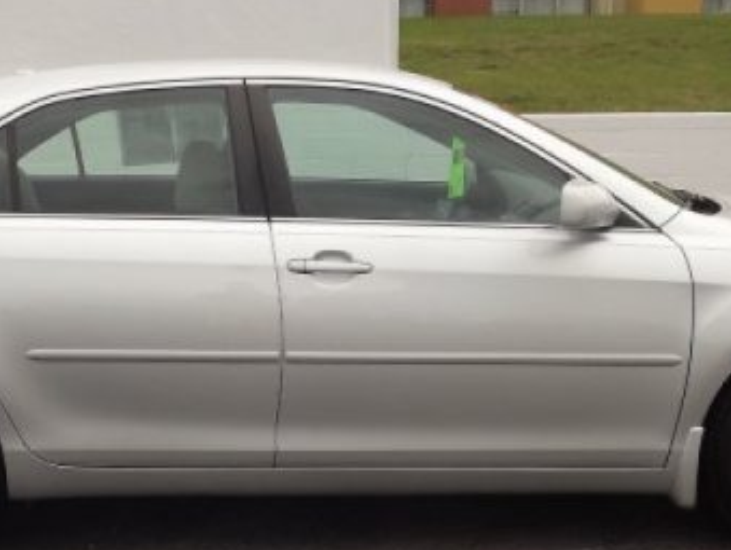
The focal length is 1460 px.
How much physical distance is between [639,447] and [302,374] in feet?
3.62

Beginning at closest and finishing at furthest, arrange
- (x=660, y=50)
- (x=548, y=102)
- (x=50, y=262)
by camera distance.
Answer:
1. (x=50, y=262)
2. (x=548, y=102)
3. (x=660, y=50)

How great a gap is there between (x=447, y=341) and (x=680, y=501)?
0.94 m

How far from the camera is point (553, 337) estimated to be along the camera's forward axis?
4607 mm

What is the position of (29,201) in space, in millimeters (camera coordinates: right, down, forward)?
(-1066, -234, 4608)

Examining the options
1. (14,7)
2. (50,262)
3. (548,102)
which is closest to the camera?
(50,262)

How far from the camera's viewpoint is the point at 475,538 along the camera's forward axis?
5.00 meters

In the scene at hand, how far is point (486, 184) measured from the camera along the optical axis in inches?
188

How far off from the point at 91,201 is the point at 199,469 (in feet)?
3.02

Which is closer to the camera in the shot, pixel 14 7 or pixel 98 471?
pixel 98 471

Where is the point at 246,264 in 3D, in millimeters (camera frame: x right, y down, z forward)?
(-366, -33, 4523)

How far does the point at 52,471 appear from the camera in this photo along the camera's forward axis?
4559 mm

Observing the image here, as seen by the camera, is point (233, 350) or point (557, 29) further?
point (557, 29)

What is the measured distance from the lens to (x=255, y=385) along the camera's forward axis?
4.54 m

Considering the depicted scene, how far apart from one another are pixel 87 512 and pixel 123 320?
111 cm

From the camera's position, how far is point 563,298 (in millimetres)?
4616

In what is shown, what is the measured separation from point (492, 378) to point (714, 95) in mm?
13725

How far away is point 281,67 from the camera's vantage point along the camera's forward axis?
16.0 ft

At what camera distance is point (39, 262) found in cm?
446

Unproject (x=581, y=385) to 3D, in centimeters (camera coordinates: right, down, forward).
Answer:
(67, 35, 464)

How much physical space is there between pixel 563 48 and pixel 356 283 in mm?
16296

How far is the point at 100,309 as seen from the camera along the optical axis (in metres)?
4.46

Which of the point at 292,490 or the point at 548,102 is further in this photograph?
the point at 548,102
